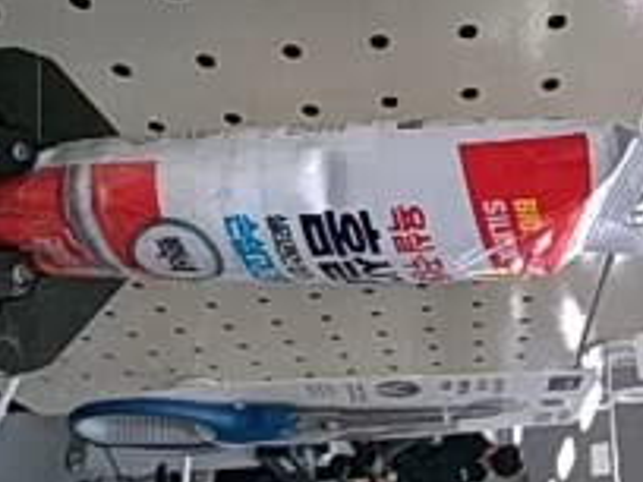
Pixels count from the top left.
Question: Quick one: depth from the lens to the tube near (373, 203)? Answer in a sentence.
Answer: The distance from the camera to the tube near (373, 203) is 11 cm.

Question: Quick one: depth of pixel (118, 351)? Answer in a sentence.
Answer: The distance from the camera to pixel (118, 351) is 44 cm.

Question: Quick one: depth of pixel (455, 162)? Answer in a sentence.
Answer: The distance from the camera to pixel (455, 162) is 10 cm.

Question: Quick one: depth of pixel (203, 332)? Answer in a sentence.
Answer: The distance from the camera to pixel (203, 332) is 42 cm.

